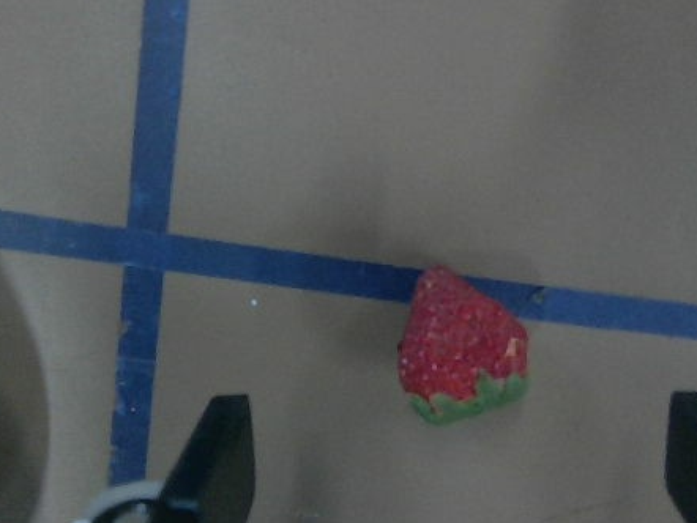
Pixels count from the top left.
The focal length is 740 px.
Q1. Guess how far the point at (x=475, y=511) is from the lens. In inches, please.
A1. 8.4

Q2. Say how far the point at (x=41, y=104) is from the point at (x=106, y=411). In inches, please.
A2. 3.2

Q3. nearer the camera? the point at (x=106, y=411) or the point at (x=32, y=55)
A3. point at (x=32, y=55)

